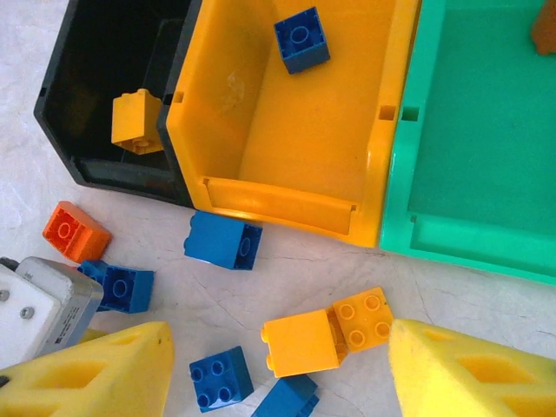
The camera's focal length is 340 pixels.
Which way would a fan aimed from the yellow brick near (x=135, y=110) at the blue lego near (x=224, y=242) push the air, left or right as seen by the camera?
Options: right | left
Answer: right
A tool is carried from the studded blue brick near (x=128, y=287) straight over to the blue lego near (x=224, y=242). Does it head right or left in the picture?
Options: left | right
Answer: right
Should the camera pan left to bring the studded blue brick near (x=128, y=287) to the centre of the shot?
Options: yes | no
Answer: yes
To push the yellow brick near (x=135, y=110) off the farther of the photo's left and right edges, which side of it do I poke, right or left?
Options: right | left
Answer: left
